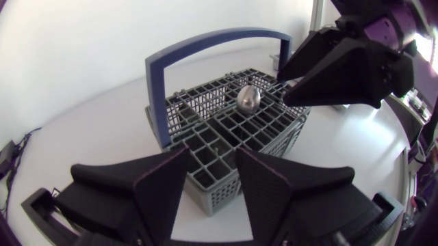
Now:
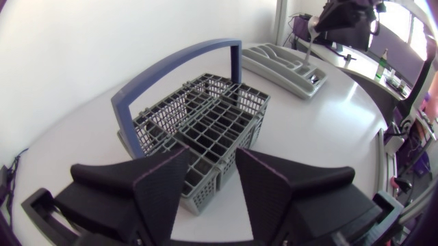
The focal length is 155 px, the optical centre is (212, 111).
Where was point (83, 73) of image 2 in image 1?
[112, 56]
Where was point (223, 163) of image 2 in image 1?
hidden
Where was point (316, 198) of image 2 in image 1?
on the gripper
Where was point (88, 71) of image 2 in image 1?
[118, 55]
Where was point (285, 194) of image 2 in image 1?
on the gripper
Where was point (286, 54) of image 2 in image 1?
hidden
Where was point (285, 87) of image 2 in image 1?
hidden
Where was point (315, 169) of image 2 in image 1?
on the gripper
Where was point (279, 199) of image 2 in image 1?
on the gripper
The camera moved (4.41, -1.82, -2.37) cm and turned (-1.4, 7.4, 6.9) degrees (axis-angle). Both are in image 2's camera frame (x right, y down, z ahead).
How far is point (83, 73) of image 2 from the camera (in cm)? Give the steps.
Match in image 1: (112, 56)
Lens distortion: too large to triangulate
Depth by eye ≈ 40.9 cm
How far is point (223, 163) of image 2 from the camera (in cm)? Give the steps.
Match in image 1: hidden, so can't triangulate
Depth by eye ≈ 18.4 cm
